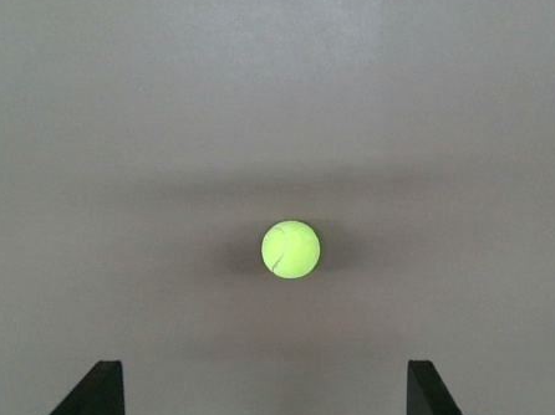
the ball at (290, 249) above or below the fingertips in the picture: above
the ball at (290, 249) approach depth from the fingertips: 0.34 metres
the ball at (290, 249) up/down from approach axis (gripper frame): 0.03 metres down
